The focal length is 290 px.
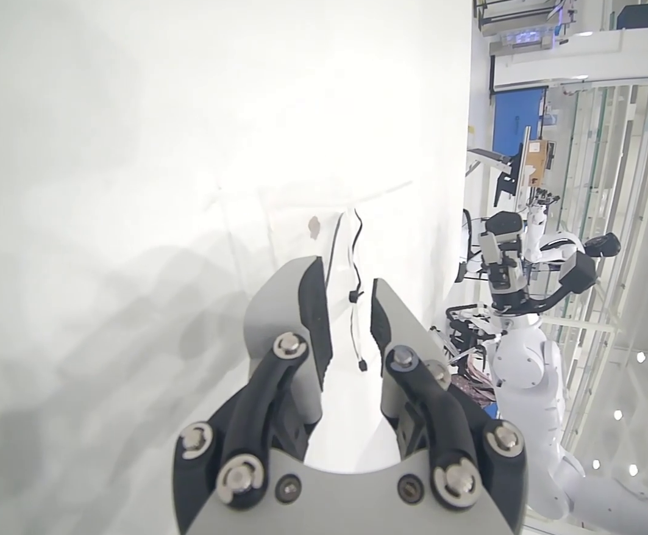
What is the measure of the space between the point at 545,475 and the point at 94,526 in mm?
675

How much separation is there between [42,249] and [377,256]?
0.23 meters

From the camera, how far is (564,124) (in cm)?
451.5

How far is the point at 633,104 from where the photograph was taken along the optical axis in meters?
3.81

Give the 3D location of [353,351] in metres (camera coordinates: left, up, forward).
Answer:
(-0.026, -0.073, 0.249)

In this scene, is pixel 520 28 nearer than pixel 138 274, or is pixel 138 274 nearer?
pixel 138 274

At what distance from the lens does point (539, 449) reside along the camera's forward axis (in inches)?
17.75

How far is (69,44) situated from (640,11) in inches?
236.64

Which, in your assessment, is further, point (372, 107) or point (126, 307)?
point (372, 107)

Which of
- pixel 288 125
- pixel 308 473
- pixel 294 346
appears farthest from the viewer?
pixel 288 125

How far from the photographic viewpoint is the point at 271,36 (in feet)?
0.46

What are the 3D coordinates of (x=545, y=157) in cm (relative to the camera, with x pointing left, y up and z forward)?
(-168.3, 85.2, 207.3)

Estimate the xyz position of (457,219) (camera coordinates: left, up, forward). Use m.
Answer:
(-0.282, 0.101, 0.598)

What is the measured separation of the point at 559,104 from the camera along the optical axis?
14.663 ft

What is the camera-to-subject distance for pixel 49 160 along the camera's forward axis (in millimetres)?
80

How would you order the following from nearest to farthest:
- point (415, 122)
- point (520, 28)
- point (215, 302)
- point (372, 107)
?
point (215, 302)
point (372, 107)
point (415, 122)
point (520, 28)

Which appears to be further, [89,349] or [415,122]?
[415,122]

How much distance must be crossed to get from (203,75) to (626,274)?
6.71 metres

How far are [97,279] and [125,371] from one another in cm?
3.3

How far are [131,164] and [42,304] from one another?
0.05 meters

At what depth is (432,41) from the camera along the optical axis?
0.34 metres

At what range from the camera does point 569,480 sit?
1.488 ft

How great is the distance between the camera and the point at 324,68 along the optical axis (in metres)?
0.18
